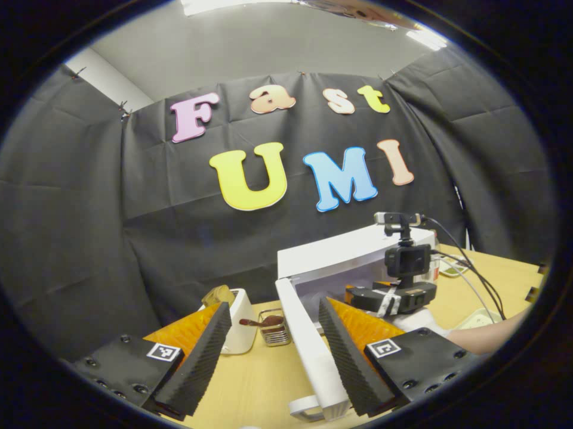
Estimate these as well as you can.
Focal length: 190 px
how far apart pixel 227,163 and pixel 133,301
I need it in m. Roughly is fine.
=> Around 0.85 metres.
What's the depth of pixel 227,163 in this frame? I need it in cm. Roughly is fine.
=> Pixel 227,163 sits about 84 centimetres away.
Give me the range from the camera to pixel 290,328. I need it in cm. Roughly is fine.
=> It's roughly 23 centimetres from the lens.
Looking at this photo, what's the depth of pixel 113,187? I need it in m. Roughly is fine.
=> Pixel 113,187 sits about 0.61 metres away.
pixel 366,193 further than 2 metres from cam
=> No
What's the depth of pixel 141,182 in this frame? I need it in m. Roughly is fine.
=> Looks like 0.73 metres.
